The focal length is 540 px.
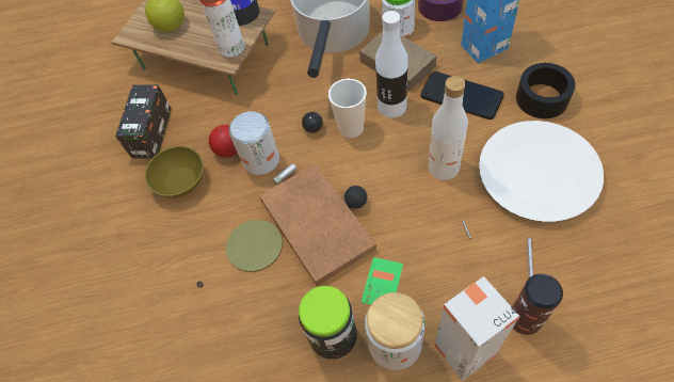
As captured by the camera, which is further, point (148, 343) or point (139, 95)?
point (139, 95)

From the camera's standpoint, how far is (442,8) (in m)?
1.209

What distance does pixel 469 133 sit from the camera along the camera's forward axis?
1.073 metres

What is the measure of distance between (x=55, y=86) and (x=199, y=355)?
0.738m

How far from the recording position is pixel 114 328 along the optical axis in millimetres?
933

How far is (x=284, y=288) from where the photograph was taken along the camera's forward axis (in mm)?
940

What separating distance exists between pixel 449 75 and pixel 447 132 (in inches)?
11.36

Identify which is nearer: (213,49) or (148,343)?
(148,343)

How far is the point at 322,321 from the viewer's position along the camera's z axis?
0.765 metres

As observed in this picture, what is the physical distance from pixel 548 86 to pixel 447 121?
1.157ft

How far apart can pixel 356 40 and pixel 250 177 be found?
401mm

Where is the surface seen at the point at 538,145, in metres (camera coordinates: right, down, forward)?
(0.386, -0.086, 1.038)

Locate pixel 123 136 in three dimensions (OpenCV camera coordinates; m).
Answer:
(-0.408, -0.104, 1.055)

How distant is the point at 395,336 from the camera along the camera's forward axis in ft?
2.445

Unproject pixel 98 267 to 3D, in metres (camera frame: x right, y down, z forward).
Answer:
(-0.434, 0.140, 0.997)

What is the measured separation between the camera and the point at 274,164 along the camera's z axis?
3.485 feet

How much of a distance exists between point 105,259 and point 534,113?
0.865 meters

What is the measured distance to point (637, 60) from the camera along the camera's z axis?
1.129m

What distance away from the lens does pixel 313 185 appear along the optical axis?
101.9 cm

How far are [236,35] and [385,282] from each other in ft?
1.828
